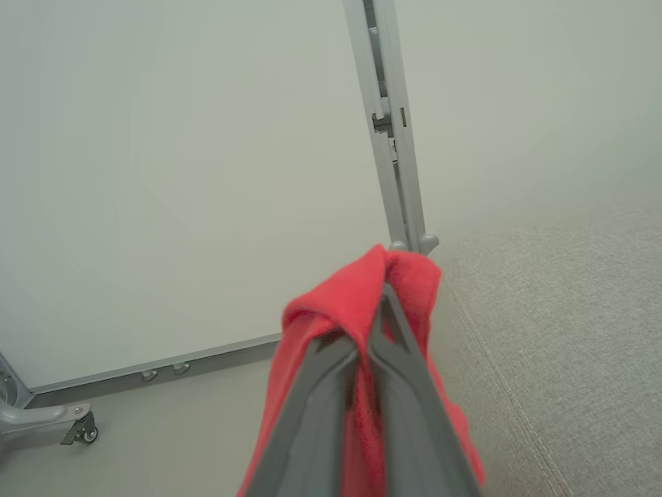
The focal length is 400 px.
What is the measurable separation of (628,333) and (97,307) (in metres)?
0.96

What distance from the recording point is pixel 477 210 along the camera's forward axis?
2.693 ft

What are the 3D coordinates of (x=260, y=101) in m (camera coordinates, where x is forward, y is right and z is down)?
(0.739, -0.129, -0.268)

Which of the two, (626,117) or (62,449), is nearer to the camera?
(626,117)

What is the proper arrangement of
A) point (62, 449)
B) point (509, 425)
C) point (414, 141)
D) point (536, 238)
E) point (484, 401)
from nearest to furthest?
point (509, 425)
point (484, 401)
point (536, 238)
point (414, 141)
point (62, 449)

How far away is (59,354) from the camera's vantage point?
0.94 m

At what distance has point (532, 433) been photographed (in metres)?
0.28

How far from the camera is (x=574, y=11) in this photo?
0.68 meters

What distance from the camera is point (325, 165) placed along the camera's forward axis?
78.6cm

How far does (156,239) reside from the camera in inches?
32.90

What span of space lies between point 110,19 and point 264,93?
0.28 metres

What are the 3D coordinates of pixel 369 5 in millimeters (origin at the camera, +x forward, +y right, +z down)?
(692, 67, -420)

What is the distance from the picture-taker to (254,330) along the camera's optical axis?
3.040 feet

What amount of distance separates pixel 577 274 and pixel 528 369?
0.407ft

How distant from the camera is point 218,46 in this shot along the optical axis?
704 millimetres

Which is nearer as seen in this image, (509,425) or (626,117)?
(509,425)

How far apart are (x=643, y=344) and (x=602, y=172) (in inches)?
25.36

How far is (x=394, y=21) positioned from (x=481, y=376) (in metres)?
0.61

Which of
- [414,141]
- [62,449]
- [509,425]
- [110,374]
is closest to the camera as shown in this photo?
[509,425]

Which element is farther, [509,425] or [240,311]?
[240,311]

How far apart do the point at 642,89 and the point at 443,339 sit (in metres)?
0.69

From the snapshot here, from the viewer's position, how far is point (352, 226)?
2.737 ft

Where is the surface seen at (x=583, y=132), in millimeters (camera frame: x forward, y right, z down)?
(760, 494, -226)
